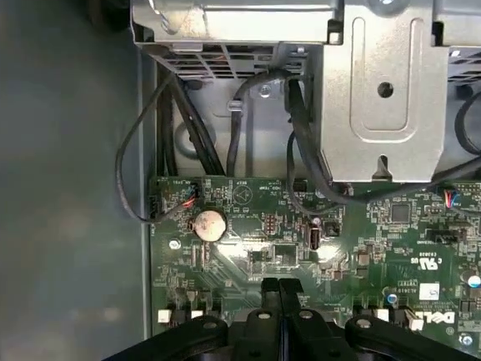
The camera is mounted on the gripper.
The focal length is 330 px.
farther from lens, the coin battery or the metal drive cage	the coin battery
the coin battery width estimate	20 mm
